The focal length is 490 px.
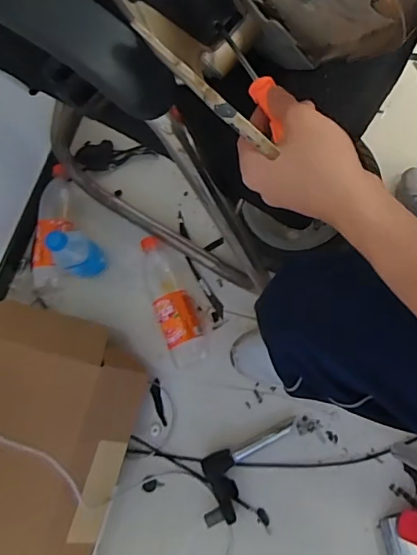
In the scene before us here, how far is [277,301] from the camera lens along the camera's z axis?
1.403 ft

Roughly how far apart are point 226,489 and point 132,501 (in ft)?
0.49

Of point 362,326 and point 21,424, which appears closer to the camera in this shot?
point 362,326

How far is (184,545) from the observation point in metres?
0.84

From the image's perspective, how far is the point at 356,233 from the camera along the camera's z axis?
29.3 cm

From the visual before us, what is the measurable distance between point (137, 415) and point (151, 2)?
672mm

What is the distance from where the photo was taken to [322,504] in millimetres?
821

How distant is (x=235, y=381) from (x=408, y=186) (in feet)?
1.54

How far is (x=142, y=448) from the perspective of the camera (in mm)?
890

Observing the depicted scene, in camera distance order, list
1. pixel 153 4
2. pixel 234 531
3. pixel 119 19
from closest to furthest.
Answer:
pixel 119 19 < pixel 153 4 < pixel 234 531

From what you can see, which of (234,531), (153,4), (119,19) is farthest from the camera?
(234,531)

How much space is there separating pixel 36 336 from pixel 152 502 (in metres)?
0.32

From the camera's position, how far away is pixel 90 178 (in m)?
0.99

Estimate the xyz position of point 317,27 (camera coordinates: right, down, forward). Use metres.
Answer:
(0.097, -0.223, 0.389)

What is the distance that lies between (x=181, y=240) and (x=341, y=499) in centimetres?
51.2

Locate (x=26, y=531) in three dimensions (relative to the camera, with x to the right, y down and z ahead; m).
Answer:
(-0.254, 0.360, 0.839)

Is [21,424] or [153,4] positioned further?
[21,424]

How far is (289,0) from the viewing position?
389mm

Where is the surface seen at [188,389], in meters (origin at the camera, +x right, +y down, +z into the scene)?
(-0.022, 0.180, 0.888)

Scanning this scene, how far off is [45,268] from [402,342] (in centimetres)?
69.8

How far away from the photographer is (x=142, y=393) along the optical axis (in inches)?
35.12

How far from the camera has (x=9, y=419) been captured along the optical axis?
2.763 ft
